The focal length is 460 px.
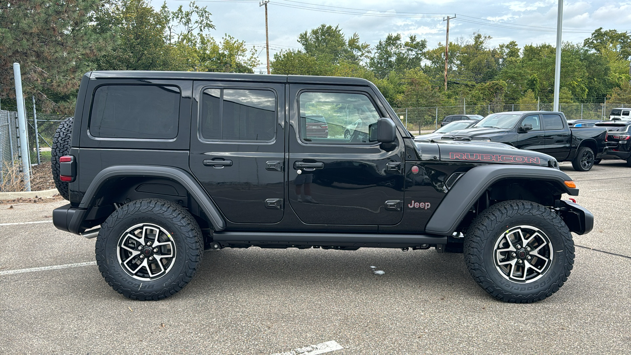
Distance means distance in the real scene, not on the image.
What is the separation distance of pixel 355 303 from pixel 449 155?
60.5 inches

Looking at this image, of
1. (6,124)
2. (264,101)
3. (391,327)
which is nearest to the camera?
(391,327)

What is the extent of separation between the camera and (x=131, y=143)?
4.09 metres

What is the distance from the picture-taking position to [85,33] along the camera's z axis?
15945 mm

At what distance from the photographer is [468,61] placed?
73.0m

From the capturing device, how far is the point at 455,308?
3885mm

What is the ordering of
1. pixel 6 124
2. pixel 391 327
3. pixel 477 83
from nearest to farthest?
pixel 391 327 → pixel 6 124 → pixel 477 83

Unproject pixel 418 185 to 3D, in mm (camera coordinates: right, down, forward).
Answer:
(907, 71, 4086)

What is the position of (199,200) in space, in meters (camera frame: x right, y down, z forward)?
(-1.00, 0.20, 4.00)

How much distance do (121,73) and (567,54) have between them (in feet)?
193

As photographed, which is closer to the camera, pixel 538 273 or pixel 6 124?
pixel 538 273

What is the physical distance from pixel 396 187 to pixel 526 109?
3833 cm

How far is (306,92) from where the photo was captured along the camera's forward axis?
416 centimetres

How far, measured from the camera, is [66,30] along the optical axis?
51.3ft

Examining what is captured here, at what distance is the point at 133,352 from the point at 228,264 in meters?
1.99

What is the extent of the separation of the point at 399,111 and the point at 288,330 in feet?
107

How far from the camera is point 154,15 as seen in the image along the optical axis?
3011 centimetres

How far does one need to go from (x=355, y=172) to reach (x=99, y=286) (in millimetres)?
2632

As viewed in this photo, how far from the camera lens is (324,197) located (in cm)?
409

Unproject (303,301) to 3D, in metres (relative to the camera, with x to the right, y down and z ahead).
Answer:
(-0.10, 1.08, 4.05)

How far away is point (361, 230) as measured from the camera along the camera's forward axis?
419 centimetres

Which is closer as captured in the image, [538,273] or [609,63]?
[538,273]
